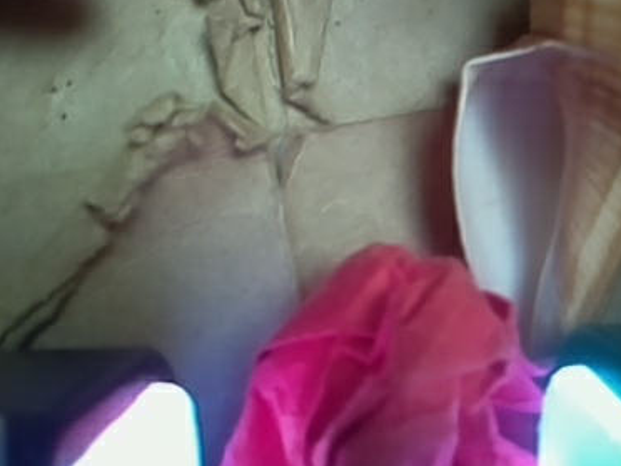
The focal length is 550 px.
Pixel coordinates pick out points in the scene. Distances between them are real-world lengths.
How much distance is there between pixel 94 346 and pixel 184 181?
25 millimetres

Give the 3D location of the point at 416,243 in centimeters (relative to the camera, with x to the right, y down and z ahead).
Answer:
(1.7, 0.2, 8.8)

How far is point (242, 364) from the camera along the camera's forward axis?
0.268 feet

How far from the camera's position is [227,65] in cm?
7.6

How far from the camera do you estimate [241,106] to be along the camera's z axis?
0.254 ft

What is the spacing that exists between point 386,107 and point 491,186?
0.02 m

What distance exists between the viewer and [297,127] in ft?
0.26

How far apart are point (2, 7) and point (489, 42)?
0.07 meters

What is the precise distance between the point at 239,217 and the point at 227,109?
15mm

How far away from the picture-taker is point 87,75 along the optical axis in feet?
0.24

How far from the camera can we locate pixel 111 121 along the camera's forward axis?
7.4 centimetres

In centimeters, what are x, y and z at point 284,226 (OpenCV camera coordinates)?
(-0.4, -0.1, 8.2)

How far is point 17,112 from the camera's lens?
0.07 m

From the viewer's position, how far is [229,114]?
0.08 meters

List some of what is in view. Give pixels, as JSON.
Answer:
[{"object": "red paper", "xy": [383, 431]}]
